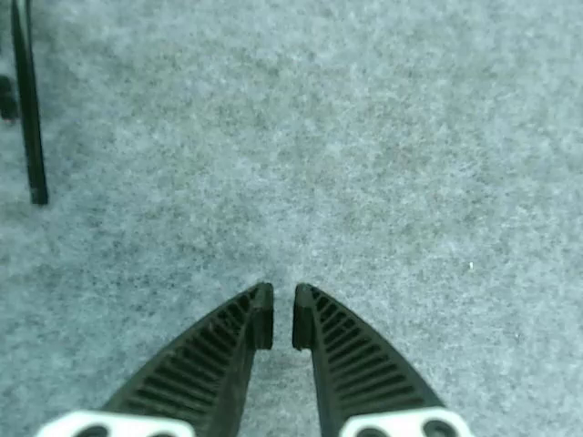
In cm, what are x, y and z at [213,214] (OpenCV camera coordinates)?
(-2.9, -0.2, 13.6)

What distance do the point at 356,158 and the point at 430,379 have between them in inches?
3.01

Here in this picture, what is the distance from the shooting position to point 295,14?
0.145m

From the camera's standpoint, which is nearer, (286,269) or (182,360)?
(182,360)

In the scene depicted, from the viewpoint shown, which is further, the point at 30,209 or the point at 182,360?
the point at 30,209

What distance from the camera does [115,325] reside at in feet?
0.428

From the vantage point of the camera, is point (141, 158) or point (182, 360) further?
point (141, 158)

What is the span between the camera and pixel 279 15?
145 millimetres

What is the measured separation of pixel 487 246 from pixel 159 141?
11.6 cm

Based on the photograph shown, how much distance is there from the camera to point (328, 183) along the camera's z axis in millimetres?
139

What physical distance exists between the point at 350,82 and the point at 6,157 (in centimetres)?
11.8

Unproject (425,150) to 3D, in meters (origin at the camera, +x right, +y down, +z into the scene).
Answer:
(0.043, -0.024, 0.142)

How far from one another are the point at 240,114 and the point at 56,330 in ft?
0.300

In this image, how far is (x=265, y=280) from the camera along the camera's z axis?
134 mm

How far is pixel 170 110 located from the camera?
5.51 inches

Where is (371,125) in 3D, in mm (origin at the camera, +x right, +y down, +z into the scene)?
(24, -32, 142)

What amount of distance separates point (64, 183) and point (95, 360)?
58 mm

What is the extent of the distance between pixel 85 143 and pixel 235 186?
0.172 feet

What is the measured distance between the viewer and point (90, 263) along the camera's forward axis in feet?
0.436

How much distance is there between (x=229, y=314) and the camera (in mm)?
106

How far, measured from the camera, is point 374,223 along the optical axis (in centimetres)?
13.9
